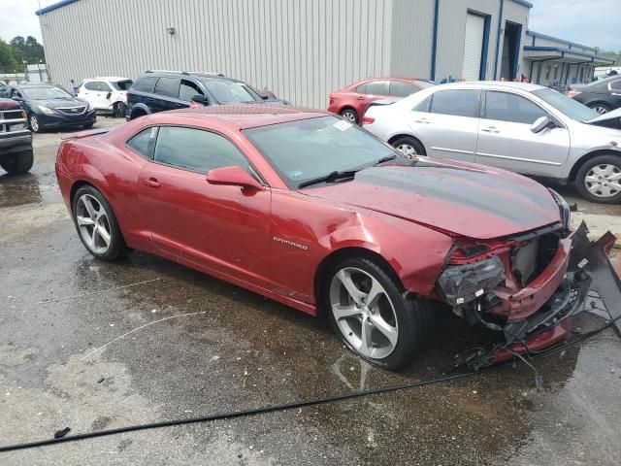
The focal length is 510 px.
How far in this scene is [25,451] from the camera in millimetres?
2502

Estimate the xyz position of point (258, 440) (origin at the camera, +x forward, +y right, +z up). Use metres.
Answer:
(2.52, -0.26, -1.03)

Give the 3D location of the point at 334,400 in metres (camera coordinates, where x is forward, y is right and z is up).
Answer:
(2.79, 0.13, -0.92)

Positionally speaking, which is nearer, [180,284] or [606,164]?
[180,284]

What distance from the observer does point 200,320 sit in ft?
12.2

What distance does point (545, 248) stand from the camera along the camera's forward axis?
3174mm

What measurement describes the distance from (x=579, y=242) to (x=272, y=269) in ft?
7.03

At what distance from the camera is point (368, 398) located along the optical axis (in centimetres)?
280

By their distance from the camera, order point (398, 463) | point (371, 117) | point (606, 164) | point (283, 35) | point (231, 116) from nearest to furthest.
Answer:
point (398, 463)
point (231, 116)
point (606, 164)
point (371, 117)
point (283, 35)

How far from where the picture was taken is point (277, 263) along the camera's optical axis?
10.8 ft

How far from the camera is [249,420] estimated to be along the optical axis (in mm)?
2662

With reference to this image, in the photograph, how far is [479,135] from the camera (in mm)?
6934

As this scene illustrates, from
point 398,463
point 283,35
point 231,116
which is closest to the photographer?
point 398,463

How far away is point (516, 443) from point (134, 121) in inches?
153

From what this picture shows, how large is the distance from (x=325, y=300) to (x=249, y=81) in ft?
57.0

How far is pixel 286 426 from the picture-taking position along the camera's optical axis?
261 centimetres

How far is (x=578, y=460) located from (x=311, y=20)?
645 inches

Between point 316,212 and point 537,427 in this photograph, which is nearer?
point 537,427

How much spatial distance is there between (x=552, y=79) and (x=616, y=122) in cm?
3470

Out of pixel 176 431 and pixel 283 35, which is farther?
pixel 283 35

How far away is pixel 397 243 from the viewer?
107 inches

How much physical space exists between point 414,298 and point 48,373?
7.51 feet

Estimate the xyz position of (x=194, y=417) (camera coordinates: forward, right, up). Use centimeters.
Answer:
(268, -61, -98)
